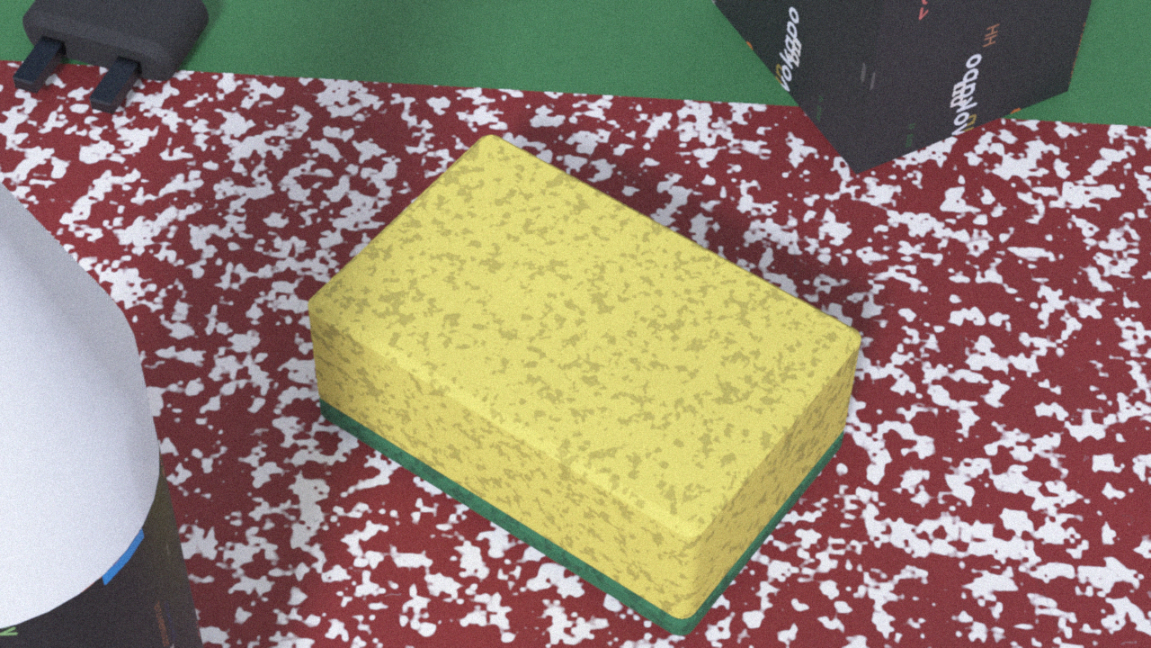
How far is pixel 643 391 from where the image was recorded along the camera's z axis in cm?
46.5

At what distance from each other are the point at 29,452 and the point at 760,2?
0.304 metres

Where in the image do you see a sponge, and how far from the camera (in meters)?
(584, 378), 0.467 meters

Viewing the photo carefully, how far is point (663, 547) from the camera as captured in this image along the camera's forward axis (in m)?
0.452

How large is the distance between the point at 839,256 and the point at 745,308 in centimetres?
7.2

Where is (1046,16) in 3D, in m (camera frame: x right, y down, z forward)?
(0.118, -0.077, 0.552)

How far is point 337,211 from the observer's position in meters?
0.551

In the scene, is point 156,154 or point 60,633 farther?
point 156,154

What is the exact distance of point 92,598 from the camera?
347mm

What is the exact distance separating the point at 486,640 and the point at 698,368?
0.074 meters

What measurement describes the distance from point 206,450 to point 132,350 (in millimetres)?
164

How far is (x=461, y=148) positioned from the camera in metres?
0.566

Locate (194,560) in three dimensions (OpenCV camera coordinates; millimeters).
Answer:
(-84, 52, 484)

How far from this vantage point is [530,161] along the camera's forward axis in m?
0.507

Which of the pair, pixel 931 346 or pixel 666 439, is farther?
pixel 931 346

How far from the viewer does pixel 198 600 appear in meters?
0.478

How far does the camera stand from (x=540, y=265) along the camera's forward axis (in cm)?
48.7
